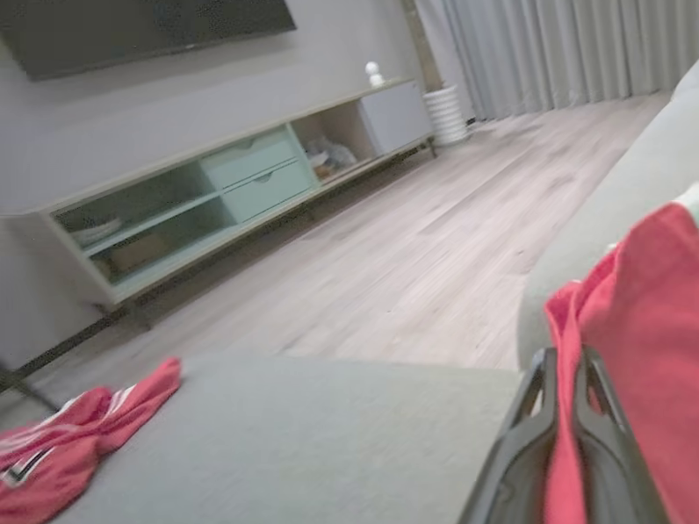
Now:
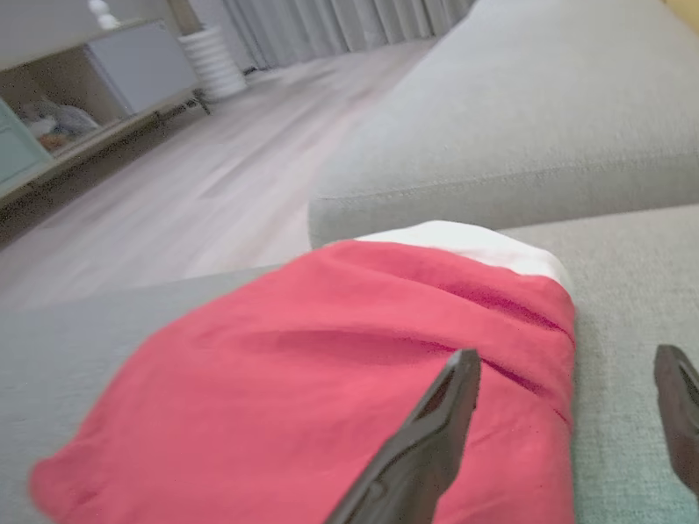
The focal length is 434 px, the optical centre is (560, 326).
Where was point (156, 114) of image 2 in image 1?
[397, 154]
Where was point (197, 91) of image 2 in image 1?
[429, 138]
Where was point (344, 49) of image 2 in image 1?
[550, 106]
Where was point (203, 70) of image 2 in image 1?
[437, 121]
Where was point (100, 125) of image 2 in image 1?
[357, 161]
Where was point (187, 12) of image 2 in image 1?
[433, 73]
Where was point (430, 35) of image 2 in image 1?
[628, 96]
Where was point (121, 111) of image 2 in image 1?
[374, 151]
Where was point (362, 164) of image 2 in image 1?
[578, 268]
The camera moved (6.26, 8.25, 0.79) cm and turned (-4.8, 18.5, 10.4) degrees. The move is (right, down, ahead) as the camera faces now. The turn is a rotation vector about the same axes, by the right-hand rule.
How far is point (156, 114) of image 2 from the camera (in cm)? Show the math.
Same point in image 1: (397, 154)
Lens distortion: too large to triangulate
Depth ≈ 236.3 cm
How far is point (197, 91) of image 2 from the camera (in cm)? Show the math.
Same point in image 1: (429, 138)
Lens distortion: too large to triangulate
Depth ≈ 230.2 cm
